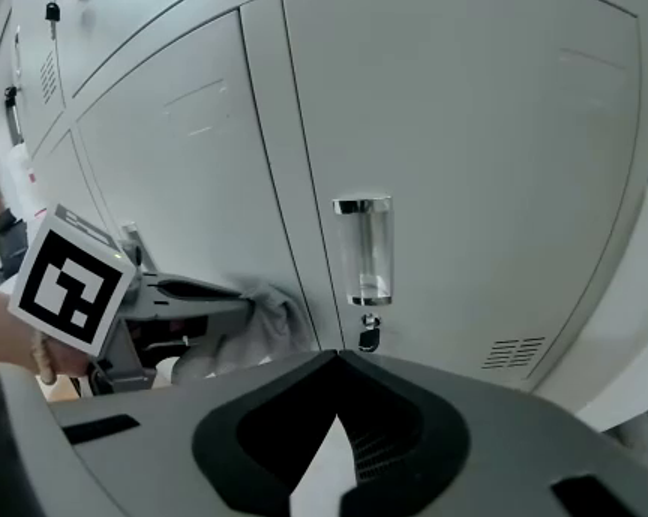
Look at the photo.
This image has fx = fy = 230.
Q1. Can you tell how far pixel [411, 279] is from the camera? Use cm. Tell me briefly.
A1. Pixel [411, 279] has a depth from the camera of 19.0 cm.

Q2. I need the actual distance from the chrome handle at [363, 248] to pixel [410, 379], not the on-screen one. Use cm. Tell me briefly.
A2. Taking depth into account, the chrome handle at [363, 248] and pixel [410, 379] are 11.9 cm apart.

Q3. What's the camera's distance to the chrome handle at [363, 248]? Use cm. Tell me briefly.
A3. The distance between the lens and the chrome handle at [363, 248] is 18.3 cm.

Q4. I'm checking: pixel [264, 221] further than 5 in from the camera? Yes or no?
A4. Yes.

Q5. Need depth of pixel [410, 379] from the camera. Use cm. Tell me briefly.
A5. From where the picture was taken, pixel [410, 379] is about 7.7 cm away.

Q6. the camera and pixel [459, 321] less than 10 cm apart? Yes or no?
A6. No.

